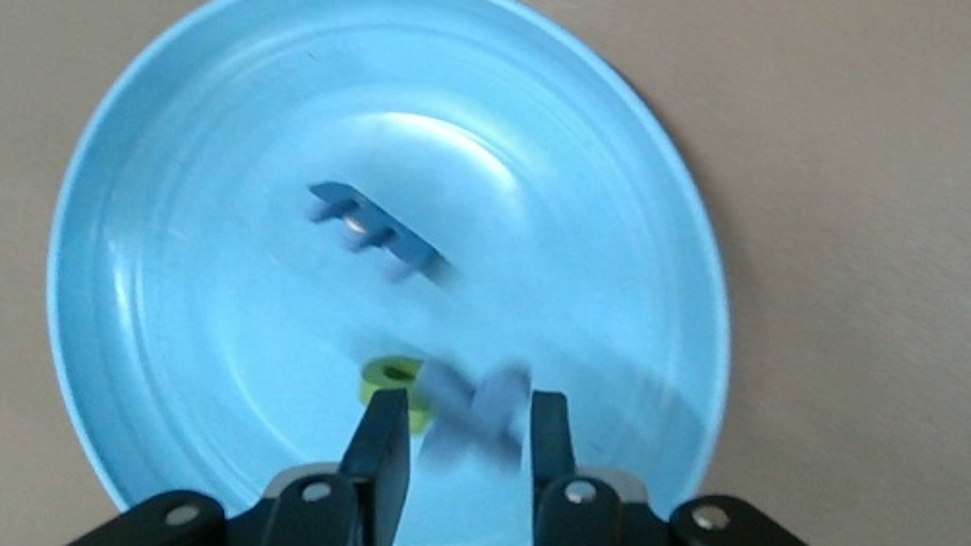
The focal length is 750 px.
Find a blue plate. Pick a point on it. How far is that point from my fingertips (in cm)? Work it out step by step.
Where the fingertips would meet: at (465, 462), depth: about 16.4 cm
Blue plate: at (217, 320), depth: about 23.7 cm
Forward = object depth - fingertip depth = 23.7 - 16.4 = 7.3 cm
Right of the fingertips: about -8.3 cm
Down from the fingertips: about -1.7 cm
Straight-line distance = sqrt(forward^2 + right^2 + down^2) = sqrt(7.3^2 + (-8.3)^2 + (-1.7)^2) = 11.2 cm
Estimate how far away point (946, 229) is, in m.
0.20
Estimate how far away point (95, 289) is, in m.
0.23
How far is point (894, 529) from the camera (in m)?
0.21
